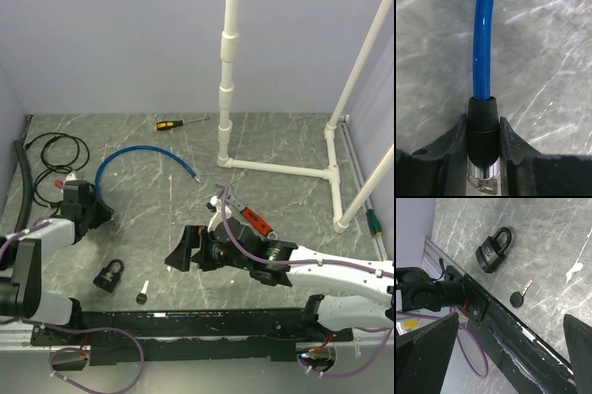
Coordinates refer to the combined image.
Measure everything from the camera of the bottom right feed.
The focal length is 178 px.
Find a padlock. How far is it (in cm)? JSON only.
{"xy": [492, 251], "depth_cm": 32.8}
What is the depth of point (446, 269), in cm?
48.8
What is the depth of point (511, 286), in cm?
33.3
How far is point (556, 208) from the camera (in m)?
0.258
